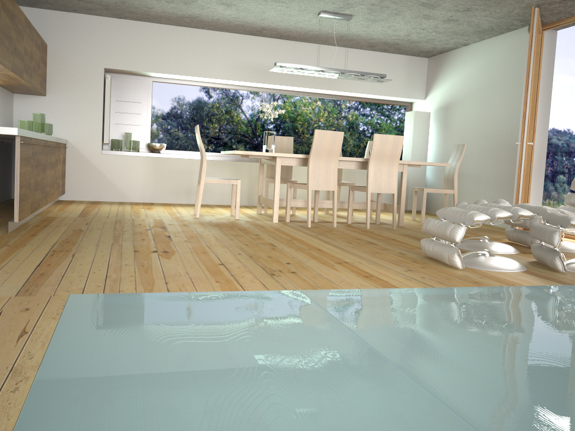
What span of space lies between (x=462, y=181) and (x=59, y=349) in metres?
6.57

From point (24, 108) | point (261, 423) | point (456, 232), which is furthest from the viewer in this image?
point (24, 108)

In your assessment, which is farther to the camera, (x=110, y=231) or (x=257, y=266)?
(x=110, y=231)

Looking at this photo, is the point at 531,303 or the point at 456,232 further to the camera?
the point at 456,232

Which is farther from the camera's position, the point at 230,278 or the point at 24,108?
the point at 24,108

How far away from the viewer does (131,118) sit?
743 centimetres

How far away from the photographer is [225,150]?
7.94 m

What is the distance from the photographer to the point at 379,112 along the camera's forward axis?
28.2 feet

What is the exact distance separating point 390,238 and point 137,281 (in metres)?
2.86

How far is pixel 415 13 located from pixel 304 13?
4.25 ft

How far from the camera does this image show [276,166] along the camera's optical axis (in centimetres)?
563

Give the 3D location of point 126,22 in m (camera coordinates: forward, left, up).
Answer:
(6.93, 2.15, 2.58)

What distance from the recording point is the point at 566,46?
18.8 metres

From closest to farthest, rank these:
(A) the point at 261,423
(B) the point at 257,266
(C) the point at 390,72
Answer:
(A) the point at 261,423
(B) the point at 257,266
(C) the point at 390,72

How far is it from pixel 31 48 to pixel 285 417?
5.62m

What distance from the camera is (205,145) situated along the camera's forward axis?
25.7ft

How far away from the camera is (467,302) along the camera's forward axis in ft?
8.74

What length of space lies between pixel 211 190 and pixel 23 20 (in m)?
3.21

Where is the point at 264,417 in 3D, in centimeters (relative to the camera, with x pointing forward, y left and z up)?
(135, 6, -52)

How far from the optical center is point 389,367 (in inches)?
68.4

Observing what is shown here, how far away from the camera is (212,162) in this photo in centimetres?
747

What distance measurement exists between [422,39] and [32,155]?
519cm

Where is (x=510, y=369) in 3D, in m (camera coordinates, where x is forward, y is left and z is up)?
(1.79, -0.75, -0.52)
